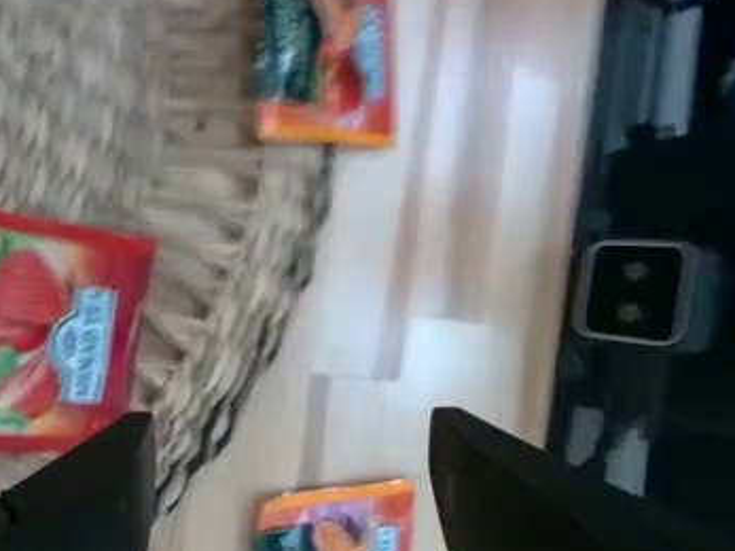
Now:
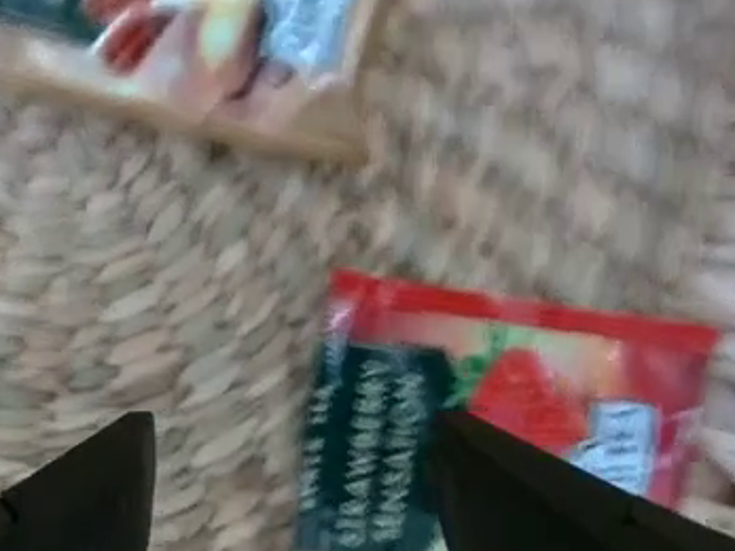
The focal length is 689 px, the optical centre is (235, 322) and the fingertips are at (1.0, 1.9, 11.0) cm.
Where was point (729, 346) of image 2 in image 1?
[168, 255]
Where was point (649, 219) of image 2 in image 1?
[115, 168]
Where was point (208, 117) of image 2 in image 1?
out of view
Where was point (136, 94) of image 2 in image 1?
out of view
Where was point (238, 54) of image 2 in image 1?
out of view
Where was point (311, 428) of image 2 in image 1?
out of view
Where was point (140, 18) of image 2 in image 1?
out of view
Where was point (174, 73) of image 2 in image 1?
out of view
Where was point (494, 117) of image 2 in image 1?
[3, 86]
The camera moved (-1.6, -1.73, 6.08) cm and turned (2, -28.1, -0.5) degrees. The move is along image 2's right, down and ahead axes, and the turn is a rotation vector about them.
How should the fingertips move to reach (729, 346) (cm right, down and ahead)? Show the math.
In image 1: (168, 255)
Lens distortion: small
Without the rotation = (168, 255) rotated by (-2, 28.1, 0.5) degrees = (521, 276)
Disparity in x = 521 - 729 = -208 px
Pixels from centre = 521 - 235 = 286 px
Depth = (focal length * move right - pixels from centre * move ahead) / disparity = (689 * (-1.6) - 286 * 6.08) / (-208) = (-1102.4 - 1738.88) / (-208) = -2841.28 / (-208) = 13.7 cm
Right of the camera ≈ 10.0 cm
Down from the camera ≈ 0.5 cm
From the fingertips = (right, down, depth) - fingertips = (10.0, 0.5, 13.7) - (1.0, 1.9, 11.0) = (9.0, -1.4, 2.7) cm
If I closed now, would that point be between the fingertips? no
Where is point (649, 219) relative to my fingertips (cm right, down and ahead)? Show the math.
In image 1: (115, 168)
Lens distortion: small
Without the rotation = (115, 168) rotated by (-2, 28.1, 0.5) degrees = (463, 189)
Disparity in x = 463 - 649 = -186 px
Pixels from centre = 463 - 235 = 228 px
Depth = (focal length * move right - pixels from centre * move ahead) / disparity = (689 * (-1.6) - 228 * 6.08) / (-186) = (-1102.4 - 1386.24) / (-186) = -2488.64 / (-186) = 13.4 cm
Right of the camera = (x - centre x) * depth / focal length = (649 - 235) * 13.4 / 689 = 8.1 cm
Down from the camera = (y - centre y) * depth / focal length = (219 - 322) * 13.4 / 689 = -2.0 cm
From the fingertips = (right, down, depth) - fingertips = (8.1, -2.0, 13.4) - (1.0, 1.9, 11.0) = (7.1, -3.9, 2.4) cm
If I closed now, would that point be between the fingertips? no
